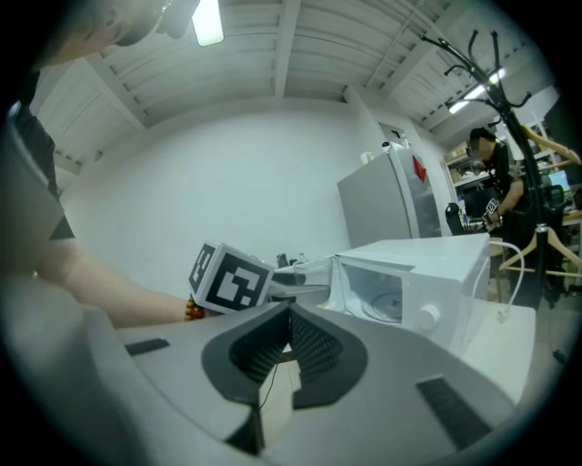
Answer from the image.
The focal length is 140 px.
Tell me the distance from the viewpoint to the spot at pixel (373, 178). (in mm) 750 mm.
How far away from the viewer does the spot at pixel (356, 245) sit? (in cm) 103 cm.
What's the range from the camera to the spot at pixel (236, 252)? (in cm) 13 cm.
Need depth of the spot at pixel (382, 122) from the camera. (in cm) 113 cm.
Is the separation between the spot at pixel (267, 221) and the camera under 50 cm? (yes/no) No.
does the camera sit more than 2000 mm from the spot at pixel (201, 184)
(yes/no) No.
